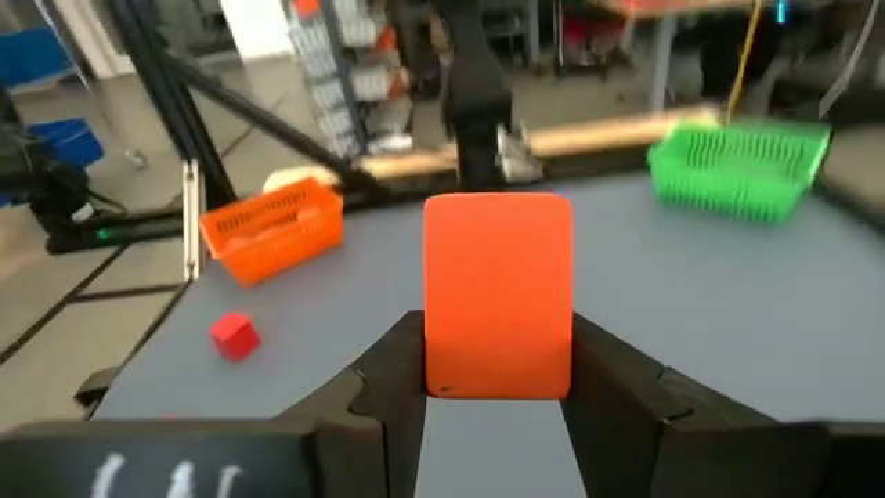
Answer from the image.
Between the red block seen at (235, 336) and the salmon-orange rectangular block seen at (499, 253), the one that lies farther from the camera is the red block.
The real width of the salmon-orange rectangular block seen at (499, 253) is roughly 30 mm.
